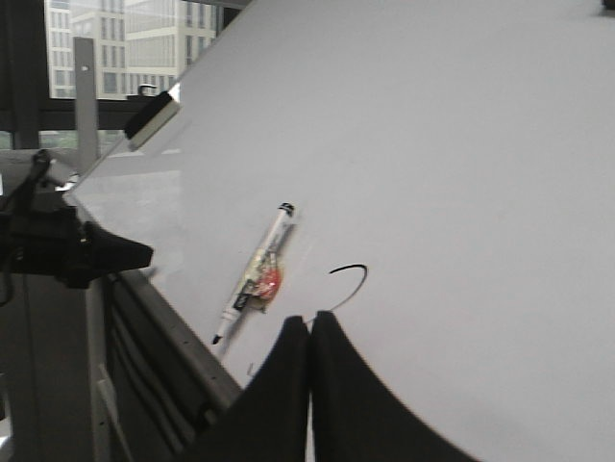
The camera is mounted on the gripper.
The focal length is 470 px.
> how far away is point (499, 303) from the camera in this shot
Measure in centimeters.
About 28.5 cm.
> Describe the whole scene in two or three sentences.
A large white surface fills most of the tilted view, with a white pen-like marker with a red patch, a black-and-white block that looks like an eraser, and a short curved dark line on it. A black mechanical device is at the left edge, and a dark pointed gripper part rises from the bottom. A pale building with rows of windows shows in the background at the upper left.
> Checking: how far is point (416, 25) from my camera right now, in centimeters?
The camera is 53.9 cm from point (416, 25).
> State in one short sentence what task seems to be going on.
A robot seems to be doing a drawing or erasing task on a white surface.
> Depth to the marker at (257, 274), please. Measure in centimeters.
Approximately 40.4 cm.
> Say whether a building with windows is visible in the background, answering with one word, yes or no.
Yes
